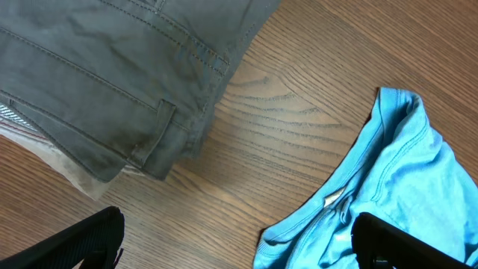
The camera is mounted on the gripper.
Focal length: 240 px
Operator: In the wrist cam, what up/down offset separates the end effector's pointing axis from the grey trousers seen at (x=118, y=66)? A rough figure will do.
Robot: Up 4 centimeters
Operator: How far is the T-shirt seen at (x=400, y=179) from where the fingertips are? A rough figure will do.
Robot: 24 centimeters
Operator: The grey trousers - right of the hand or not?
Robot: No
Operator: I need the approach-axis distance from the fingertips to the grey trousers. A rough figure will do.
Robot: 9 centimeters
